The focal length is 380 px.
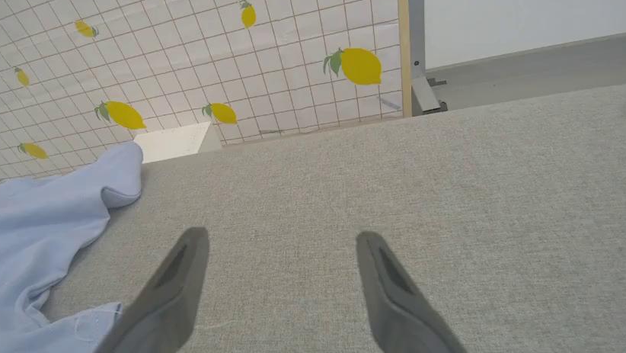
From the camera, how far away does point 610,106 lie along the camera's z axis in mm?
316

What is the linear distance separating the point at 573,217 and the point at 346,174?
0.14m

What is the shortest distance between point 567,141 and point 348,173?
0.509ft

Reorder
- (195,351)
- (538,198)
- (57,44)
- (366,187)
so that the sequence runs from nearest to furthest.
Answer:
(195,351)
(538,198)
(366,187)
(57,44)

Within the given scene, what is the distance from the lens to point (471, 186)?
10.48 inches

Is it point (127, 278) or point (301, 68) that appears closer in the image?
point (127, 278)

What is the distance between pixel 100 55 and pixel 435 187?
30.27 inches

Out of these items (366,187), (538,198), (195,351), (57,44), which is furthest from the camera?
(57,44)

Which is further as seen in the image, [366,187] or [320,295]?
[366,187]

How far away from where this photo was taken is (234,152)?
0.36 m

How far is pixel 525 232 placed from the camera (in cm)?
22.7

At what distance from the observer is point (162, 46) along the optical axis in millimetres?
748

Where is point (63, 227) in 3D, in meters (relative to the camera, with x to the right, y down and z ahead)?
(-0.216, 0.044, 0.300)

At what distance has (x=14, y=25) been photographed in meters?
0.72

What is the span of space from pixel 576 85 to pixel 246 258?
87.5 cm

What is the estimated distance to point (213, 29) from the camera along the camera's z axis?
72.7cm

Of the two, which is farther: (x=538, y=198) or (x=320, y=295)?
(x=538, y=198)

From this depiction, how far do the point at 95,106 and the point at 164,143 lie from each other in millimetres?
197

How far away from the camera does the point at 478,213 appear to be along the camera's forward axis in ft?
0.81

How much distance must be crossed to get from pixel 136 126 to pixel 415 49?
67.0 cm

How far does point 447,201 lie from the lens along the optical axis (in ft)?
0.85

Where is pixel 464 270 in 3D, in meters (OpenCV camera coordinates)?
(0.083, 0.052, 0.215)

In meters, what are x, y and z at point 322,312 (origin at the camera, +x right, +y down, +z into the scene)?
(0.006, 0.077, 0.207)
